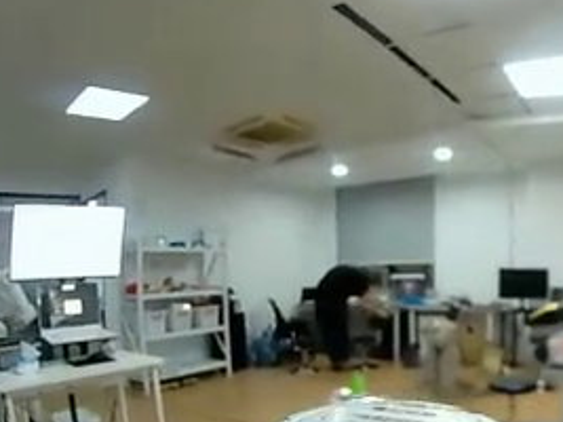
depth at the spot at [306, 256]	6314 mm.
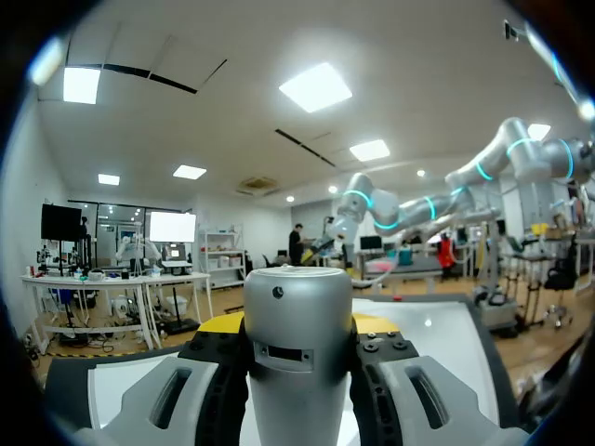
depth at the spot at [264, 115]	2172 mm.
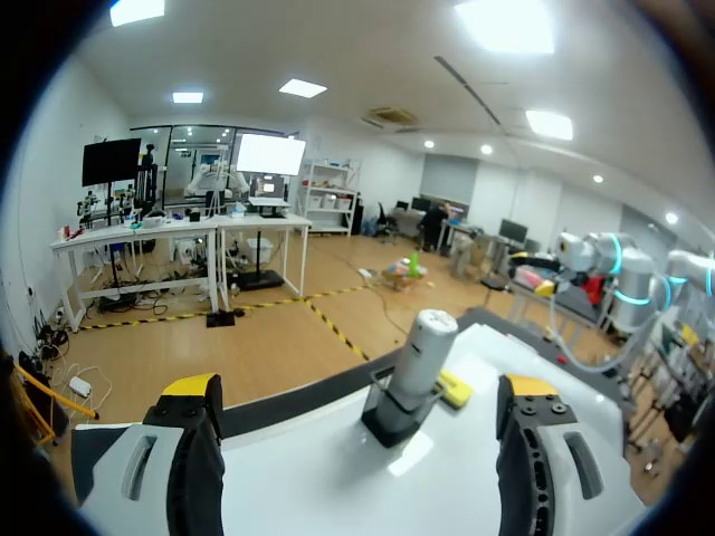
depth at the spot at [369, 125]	4429 mm.
